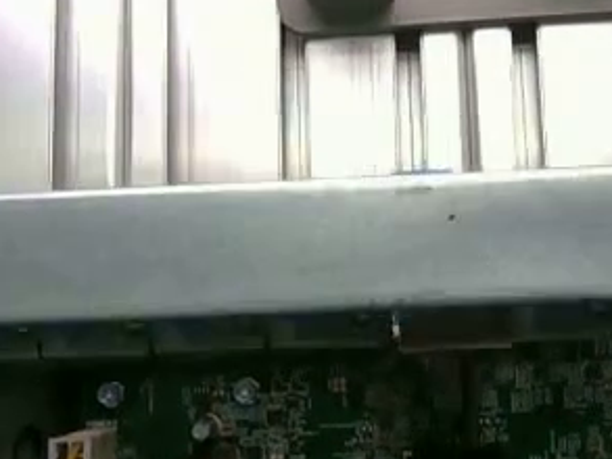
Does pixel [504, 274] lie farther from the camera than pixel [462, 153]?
no

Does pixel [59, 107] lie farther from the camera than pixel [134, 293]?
yes

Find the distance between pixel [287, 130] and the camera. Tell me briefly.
Approximately 11.3 inches.

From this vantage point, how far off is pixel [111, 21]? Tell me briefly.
Approximately 11.8 inches.

